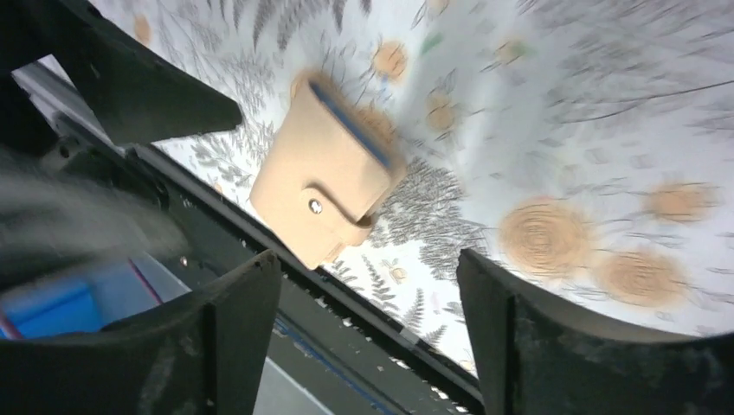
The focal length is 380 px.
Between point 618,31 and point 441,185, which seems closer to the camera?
point 618,31

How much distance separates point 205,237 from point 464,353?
9.91 inches

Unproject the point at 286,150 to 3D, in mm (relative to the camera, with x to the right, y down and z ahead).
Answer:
(-53, -38, 234)

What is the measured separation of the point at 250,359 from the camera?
0.11 m

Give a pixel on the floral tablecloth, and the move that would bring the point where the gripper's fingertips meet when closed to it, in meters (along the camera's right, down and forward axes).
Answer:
[554,112], offset (0.078, -0.060, 0.007)

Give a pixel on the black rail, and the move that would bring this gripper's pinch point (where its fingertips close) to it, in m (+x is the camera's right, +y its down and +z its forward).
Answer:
[364,341], offset (-0.004, 0.081, 0.135)

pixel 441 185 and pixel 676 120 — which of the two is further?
pixel 441 185

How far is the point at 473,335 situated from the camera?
0.429 ft

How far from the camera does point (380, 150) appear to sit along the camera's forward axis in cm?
20.8

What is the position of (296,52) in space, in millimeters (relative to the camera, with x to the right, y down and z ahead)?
(-43, -92, 216)

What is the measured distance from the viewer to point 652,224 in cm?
15.2

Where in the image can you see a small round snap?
(315,207)

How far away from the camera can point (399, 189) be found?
21.4 cm

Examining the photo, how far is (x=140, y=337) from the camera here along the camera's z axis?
6.6cm

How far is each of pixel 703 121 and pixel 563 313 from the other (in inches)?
4.13

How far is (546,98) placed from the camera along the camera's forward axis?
0.16 m

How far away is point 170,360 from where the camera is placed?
6.9 centimetres

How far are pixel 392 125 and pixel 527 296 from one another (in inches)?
5.05

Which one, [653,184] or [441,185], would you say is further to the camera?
[441,185]

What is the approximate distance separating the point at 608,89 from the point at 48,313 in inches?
31.22
